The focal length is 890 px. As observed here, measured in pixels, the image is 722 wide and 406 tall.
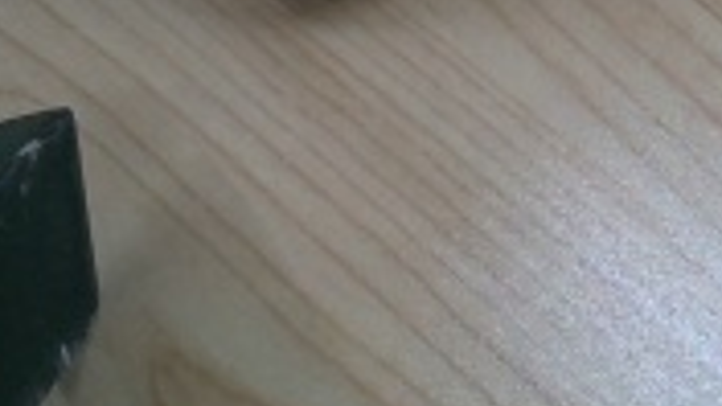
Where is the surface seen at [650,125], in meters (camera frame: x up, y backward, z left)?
(0.009, -0.103, -0.035)

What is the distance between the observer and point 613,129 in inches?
4.08

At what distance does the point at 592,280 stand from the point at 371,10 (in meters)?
0.043

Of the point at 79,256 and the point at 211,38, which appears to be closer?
the point at 79,256

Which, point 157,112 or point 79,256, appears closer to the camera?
point 79,256

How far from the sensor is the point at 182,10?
0.377 ft

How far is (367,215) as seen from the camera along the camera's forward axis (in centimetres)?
10.3

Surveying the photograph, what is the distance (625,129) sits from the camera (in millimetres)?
104

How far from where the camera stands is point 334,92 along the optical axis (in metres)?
0.109

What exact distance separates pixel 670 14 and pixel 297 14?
1.87 inches

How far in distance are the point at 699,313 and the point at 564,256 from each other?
16 millimetres

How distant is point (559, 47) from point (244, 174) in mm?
41

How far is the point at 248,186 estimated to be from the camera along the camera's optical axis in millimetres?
106

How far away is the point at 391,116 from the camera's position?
0.107 metres

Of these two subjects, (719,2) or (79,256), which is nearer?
(79,256)

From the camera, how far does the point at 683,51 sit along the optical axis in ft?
0.348

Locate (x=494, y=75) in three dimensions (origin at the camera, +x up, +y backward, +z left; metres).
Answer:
(0.016, -0.108, -0.016)

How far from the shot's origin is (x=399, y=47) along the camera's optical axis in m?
0.110

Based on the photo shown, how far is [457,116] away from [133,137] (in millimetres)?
39

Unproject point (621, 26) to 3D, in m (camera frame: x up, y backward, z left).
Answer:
(0.022, -0.108, -0.033)
